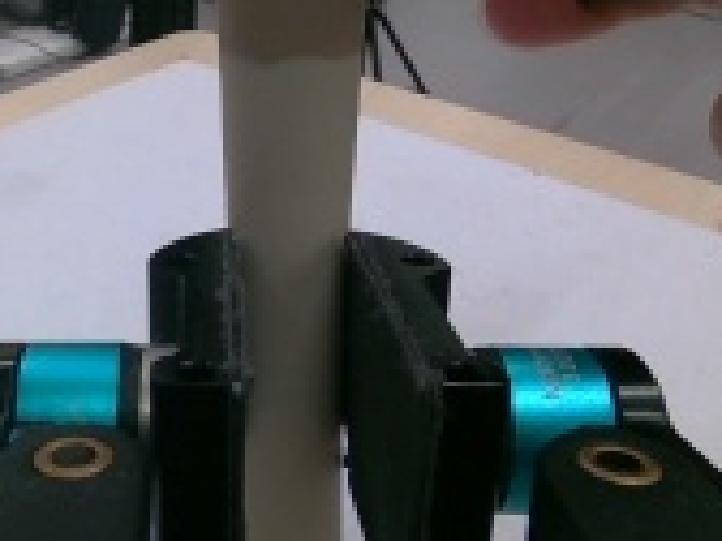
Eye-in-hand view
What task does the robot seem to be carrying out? Gripping an upright rod
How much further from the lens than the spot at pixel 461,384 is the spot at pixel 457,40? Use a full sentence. From the camera, the spot at pixel 457,40 is more distant than the spot at pixel 461,384 by 106.6 inches.
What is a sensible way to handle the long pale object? Hold it steadily from both sides and keep it straight so it doesn't slip or tip.
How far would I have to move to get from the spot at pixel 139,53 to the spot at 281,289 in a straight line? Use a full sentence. In the real scene, the spot at pixel 139,53 and the spot at 281,289 are separated by 25.0 inches, point to point.
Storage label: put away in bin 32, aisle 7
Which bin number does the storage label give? Bin 32
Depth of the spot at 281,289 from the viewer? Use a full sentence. The spot at 281,289 appears at a camera distance of 3.8 inches.
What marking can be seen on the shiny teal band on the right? It has some small, dark, blurry lettering on it.
